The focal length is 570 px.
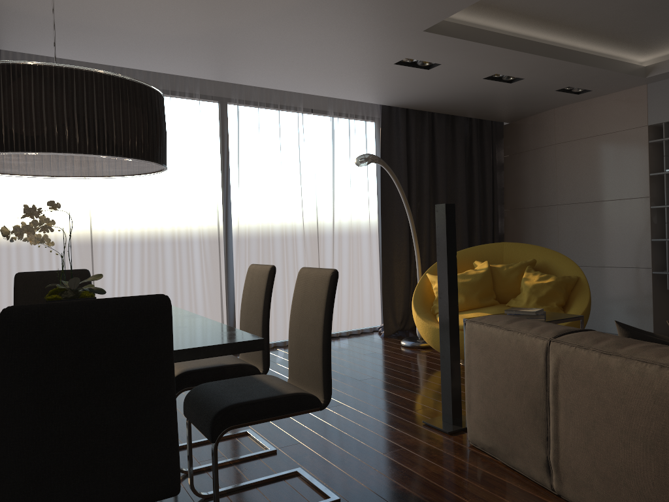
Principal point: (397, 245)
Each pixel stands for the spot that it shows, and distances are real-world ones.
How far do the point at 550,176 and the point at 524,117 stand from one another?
2.92 feet

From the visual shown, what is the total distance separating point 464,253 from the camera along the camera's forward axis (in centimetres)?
553

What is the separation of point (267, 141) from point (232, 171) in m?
0.53

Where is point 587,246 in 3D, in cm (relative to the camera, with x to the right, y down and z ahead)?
(207, 1, 627)

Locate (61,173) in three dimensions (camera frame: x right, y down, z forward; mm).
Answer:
(-1486, -317, 2542)

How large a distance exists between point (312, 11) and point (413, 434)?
102 inches

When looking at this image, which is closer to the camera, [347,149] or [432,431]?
[432,431]

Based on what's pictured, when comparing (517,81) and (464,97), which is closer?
(517,81)

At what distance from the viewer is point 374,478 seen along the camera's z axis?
2.61m

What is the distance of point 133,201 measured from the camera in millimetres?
5046

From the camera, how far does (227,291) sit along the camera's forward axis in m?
5.56

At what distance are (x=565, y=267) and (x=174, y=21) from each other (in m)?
3.63

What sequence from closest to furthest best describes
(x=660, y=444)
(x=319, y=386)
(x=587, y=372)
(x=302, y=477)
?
(x=660, y=444), (x=587, y=372), (x=319, y=386), (x=302, y=477)

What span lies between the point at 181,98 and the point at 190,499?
3880mm

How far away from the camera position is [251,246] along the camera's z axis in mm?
5727

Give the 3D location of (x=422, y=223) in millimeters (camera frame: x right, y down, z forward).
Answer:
(287, -257, 6688)

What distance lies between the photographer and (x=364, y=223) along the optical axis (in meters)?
6.57

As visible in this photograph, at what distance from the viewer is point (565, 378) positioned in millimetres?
2224

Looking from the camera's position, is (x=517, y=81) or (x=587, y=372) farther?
(x=517, y=81)

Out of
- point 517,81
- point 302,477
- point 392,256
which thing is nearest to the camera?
point 302,477

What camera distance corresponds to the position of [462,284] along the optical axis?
16.4 feet

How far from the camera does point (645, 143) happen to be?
18.5ft

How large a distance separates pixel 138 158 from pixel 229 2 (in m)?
1.63
